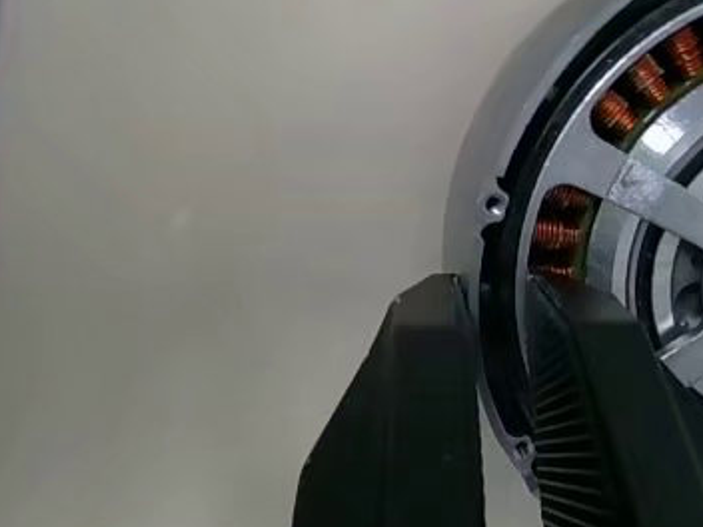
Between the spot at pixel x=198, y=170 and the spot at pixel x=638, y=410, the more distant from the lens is the spot at pixel x=198, y=170.
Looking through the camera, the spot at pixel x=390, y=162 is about 12.1 centimetres away.
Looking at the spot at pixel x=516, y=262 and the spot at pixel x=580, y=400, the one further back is the spot at pixel x=516, y=262.
